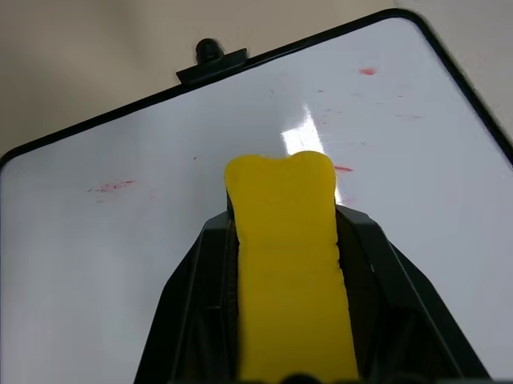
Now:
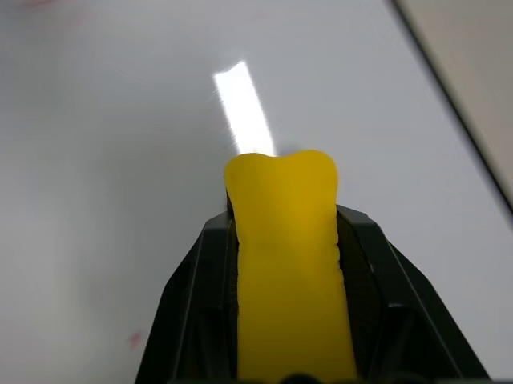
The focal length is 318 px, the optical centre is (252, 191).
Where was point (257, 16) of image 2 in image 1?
hidden
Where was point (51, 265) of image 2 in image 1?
out of view
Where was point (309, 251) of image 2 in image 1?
moved
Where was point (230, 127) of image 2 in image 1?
hidden
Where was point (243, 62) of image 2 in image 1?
hidden
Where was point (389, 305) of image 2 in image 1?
on the gripper
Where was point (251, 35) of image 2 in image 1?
hidden
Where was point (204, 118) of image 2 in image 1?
hidden
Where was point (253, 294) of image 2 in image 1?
moved
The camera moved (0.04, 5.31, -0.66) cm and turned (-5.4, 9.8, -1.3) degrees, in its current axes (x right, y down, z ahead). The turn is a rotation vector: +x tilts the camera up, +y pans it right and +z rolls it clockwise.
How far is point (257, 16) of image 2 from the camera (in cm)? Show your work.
In image 1: hidden, so can't triangulate
Depth by eye ≈ 12.8 cm
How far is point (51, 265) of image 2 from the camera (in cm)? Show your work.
In image 1: out of view, so can't triangulate
Depth by eye ≈ 10.6 cm
